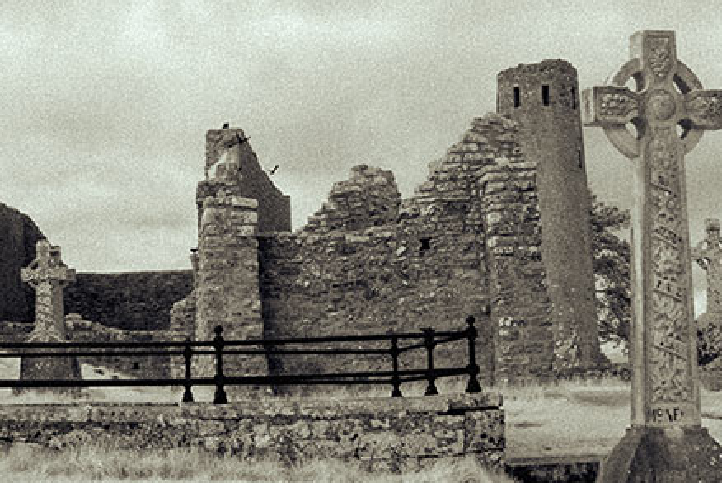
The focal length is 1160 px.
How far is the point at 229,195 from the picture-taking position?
18.3 meters

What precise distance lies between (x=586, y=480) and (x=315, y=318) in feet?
24.3

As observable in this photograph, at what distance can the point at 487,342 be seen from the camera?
17846 mm

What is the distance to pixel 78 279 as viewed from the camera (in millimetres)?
36592

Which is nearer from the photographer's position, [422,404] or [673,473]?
[673,473]

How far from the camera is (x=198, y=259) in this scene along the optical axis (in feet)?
60.7

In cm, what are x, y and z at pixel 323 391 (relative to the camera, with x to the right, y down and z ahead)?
(-59, 234, 1823)

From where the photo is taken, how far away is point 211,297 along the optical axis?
1790 centimetres

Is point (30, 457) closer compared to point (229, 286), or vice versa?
point (30, 457)

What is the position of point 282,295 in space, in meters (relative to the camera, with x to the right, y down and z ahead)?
(-1.24, 0.86, 18.34)

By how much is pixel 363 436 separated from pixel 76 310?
26013 mm

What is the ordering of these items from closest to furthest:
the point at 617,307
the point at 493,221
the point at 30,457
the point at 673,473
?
the point at 673,473, the point at 30,457, the point at 493,221, the point at 617,307

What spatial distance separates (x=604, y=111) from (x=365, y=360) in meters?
11.6

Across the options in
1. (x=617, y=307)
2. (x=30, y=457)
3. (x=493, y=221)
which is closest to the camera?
(x=30, y=457)

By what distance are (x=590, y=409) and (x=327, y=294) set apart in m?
4.30

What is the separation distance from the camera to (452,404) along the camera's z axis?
1141 cm

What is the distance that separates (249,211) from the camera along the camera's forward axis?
18.3 meters

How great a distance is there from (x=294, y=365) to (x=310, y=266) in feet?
5.16

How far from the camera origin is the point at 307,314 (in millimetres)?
18287

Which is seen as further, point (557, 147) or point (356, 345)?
point (557, 147)

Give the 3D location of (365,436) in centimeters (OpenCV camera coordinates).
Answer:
(3, 188, 1139)

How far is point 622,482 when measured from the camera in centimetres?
625

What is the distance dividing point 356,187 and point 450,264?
194 cm
